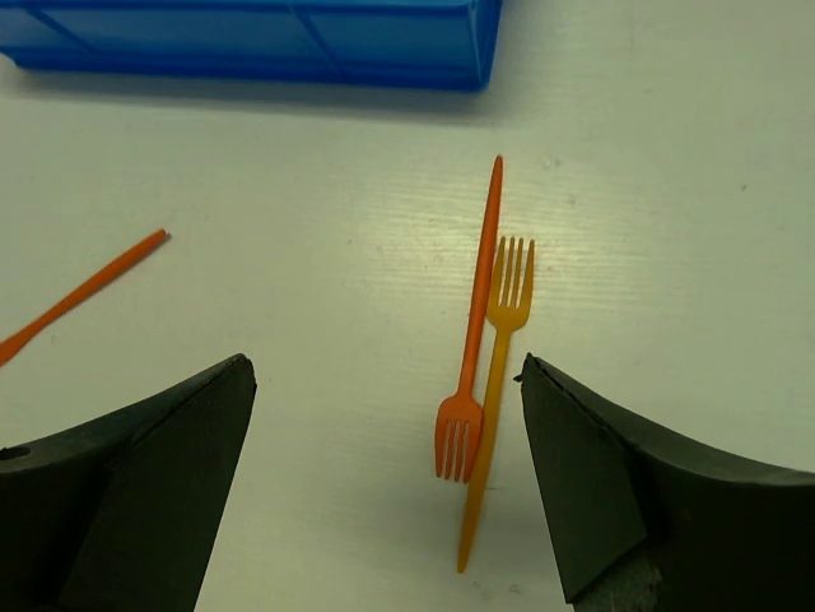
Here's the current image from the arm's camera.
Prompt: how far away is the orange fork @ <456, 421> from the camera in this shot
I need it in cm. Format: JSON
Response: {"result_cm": 26.5}

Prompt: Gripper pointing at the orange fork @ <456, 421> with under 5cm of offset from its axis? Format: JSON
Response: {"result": false}

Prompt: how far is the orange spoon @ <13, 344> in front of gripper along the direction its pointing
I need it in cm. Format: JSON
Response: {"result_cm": 11.4}

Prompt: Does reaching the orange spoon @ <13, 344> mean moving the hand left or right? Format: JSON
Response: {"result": "left"}

